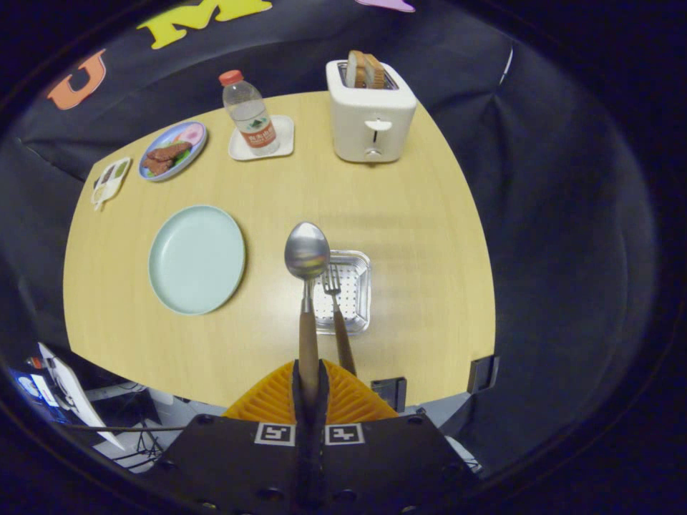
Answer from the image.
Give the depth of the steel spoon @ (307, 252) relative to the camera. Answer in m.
~0.172 meters.

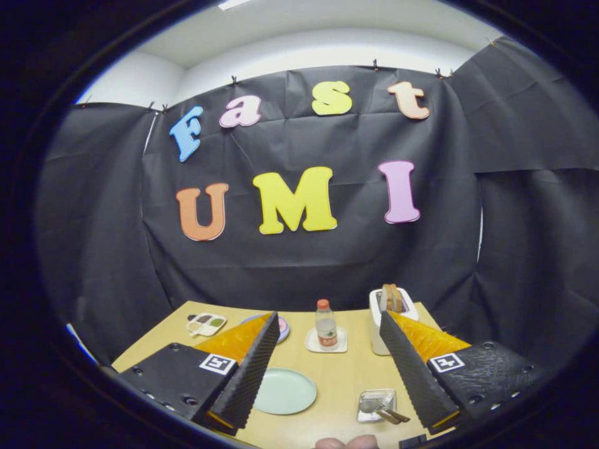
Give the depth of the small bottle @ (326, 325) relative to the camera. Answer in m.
~0.478 meters.

